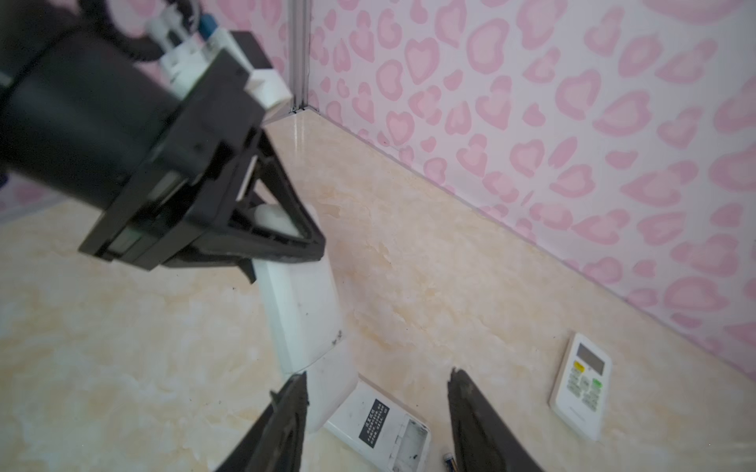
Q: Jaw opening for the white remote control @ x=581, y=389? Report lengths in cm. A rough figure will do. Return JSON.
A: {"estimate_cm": 7}
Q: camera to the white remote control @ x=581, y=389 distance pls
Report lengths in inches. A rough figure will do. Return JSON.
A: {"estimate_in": 13}
